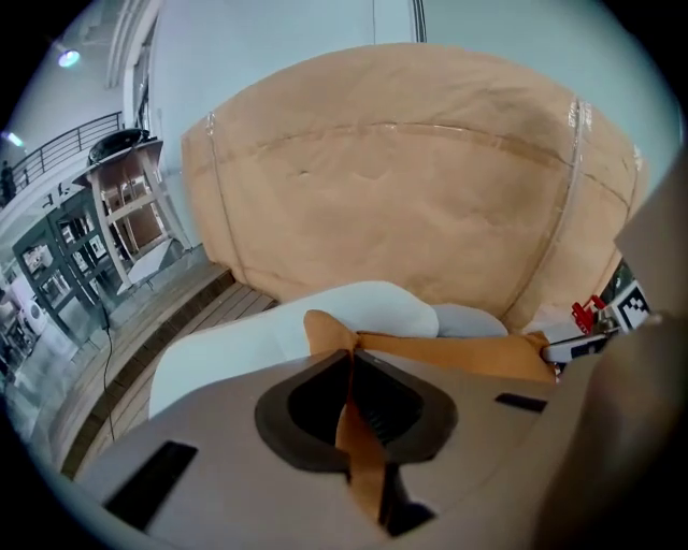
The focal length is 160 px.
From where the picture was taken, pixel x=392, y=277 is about 52.4 centimetres away.
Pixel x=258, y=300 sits 76.3 centimetres from the camera.
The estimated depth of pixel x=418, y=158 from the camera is 31.5 centimetres.
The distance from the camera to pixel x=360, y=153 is 35.4 centimetres.
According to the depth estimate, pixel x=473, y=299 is 45.2 centimetres from the camera.
